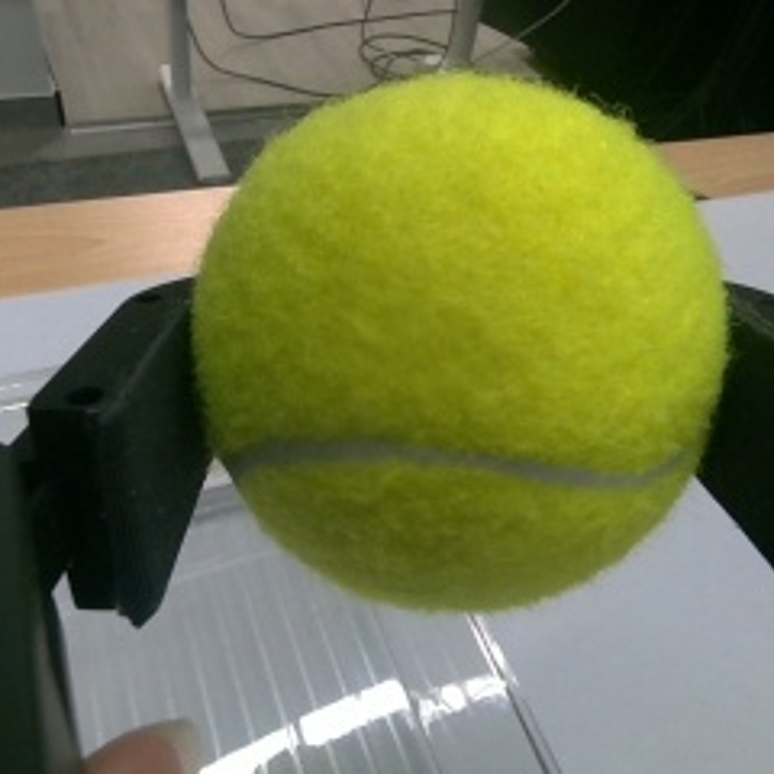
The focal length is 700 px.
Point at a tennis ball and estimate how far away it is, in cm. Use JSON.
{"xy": [462, 291], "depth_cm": 7.3}
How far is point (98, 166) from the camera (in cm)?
150.1
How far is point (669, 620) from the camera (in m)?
0.25
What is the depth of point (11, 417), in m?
0.27
